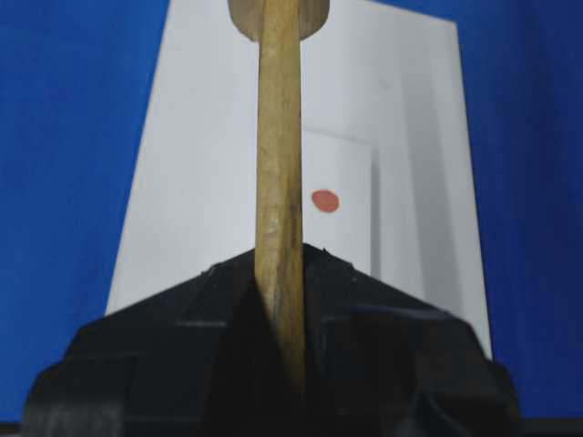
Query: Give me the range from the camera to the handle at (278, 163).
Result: 123 mm
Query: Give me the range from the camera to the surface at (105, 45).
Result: 375 mm
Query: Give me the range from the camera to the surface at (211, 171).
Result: 350 mm
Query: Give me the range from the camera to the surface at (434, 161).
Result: 390 mm
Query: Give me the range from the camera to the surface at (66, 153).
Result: 336 mm
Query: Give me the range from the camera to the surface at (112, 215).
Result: 326 mm
